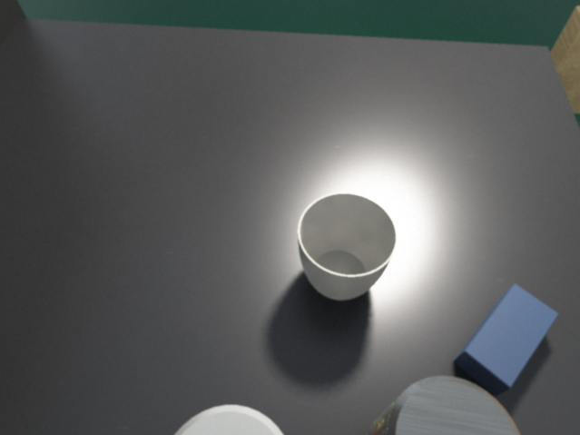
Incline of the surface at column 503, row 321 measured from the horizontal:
0 degrees
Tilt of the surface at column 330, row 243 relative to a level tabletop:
69 degrees
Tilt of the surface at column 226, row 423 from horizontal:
0 degrees
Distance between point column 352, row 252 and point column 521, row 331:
15.5 cm
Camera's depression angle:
56 degrees
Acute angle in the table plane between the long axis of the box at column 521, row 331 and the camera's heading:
45 degrees
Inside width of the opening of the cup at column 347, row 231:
7.7 cm
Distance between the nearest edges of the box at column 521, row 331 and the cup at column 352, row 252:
8.5 cm
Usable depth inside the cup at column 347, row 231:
7.5 cm
